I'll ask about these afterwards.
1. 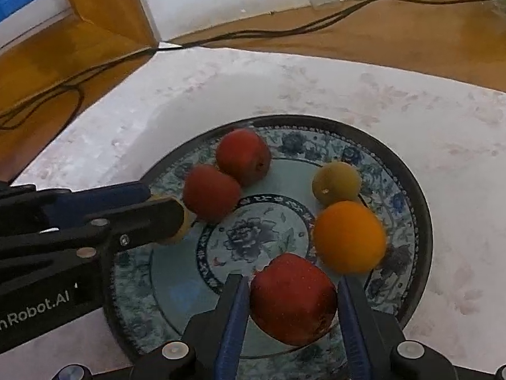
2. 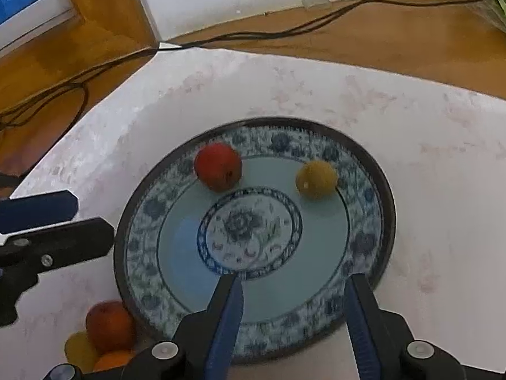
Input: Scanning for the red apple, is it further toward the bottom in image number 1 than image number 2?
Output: yes
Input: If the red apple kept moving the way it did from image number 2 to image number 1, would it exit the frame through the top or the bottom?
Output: the bottom
